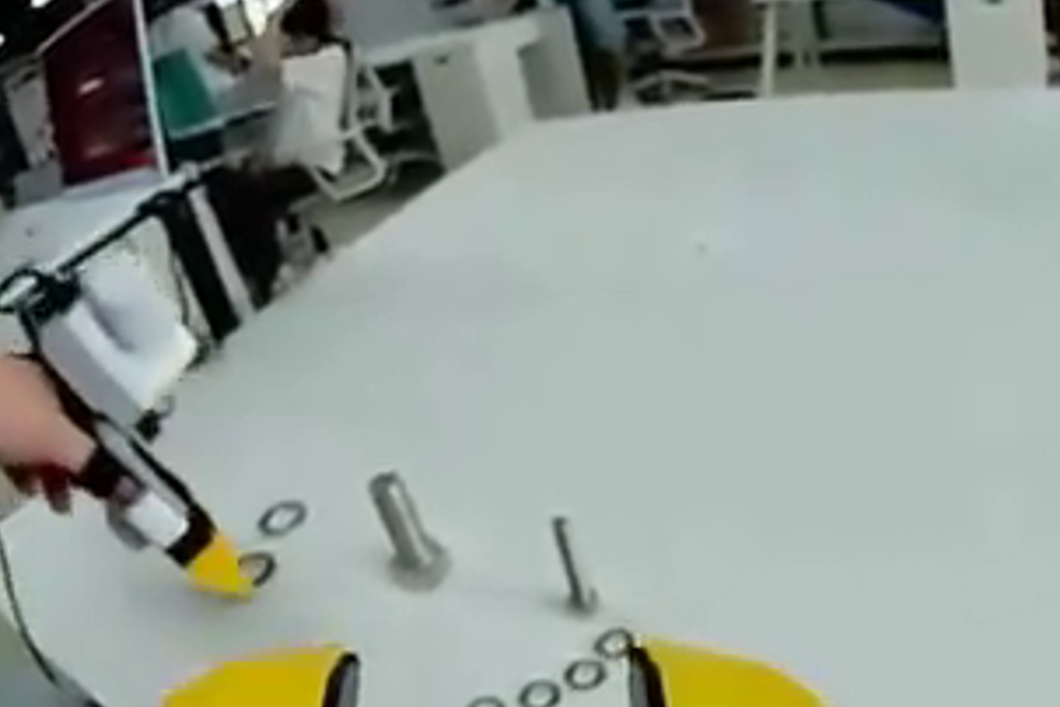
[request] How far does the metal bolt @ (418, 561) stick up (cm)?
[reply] It's 7cm tall.
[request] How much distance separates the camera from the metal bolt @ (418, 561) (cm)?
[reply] The depth is 39cm.
